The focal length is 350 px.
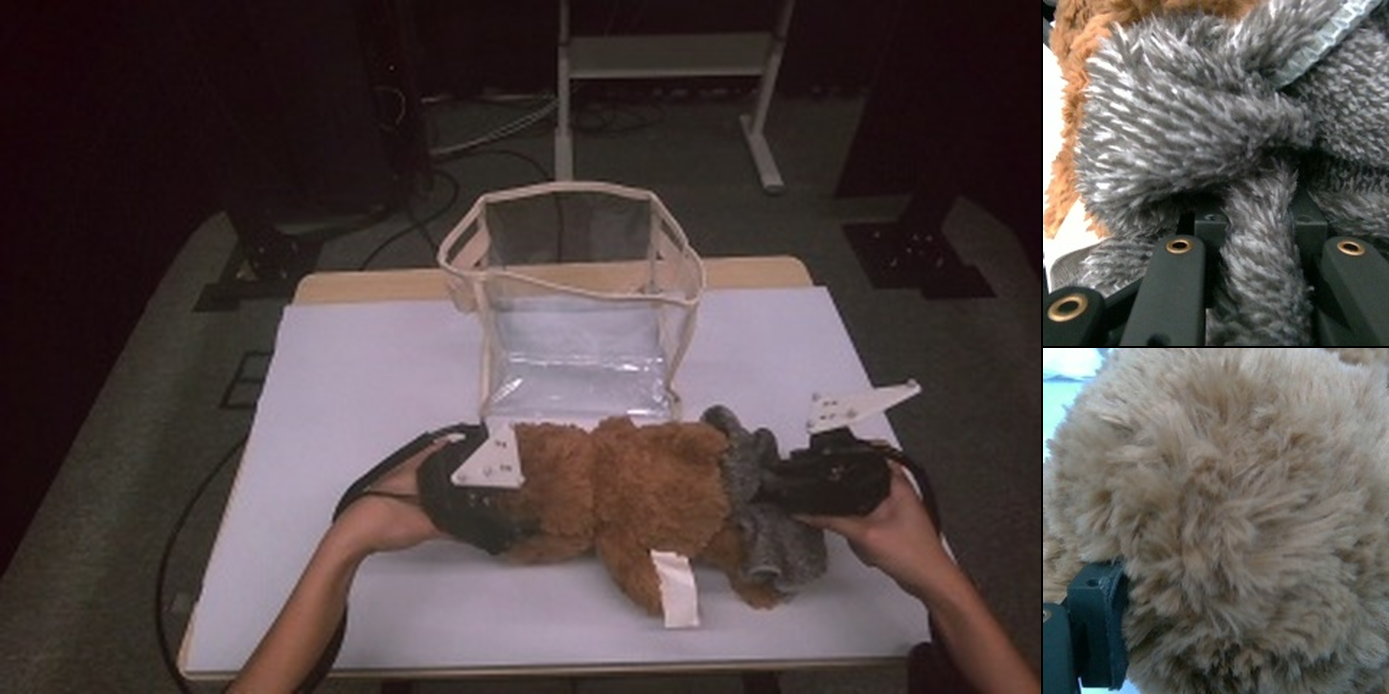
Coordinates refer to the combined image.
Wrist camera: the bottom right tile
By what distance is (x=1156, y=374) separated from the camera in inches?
3.16

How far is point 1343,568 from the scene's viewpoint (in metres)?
0.08

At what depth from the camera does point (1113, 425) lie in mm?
79

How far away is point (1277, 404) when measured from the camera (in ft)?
0.26

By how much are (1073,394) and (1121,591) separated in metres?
0.26

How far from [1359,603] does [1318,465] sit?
3.3 centimetres

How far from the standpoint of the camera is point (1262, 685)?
7.7 cm

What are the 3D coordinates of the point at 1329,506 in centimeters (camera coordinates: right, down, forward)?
(2.5, -0.3, 7.6)

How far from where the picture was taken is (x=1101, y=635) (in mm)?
72

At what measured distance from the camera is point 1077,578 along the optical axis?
7.4cm

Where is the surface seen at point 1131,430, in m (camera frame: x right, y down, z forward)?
(-0.019, -0.020, 0.078)

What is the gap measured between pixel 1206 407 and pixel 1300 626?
0.172ft

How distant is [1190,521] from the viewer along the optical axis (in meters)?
0.07

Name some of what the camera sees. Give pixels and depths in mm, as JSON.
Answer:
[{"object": "brown fur", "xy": [1246, 506], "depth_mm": 74}]
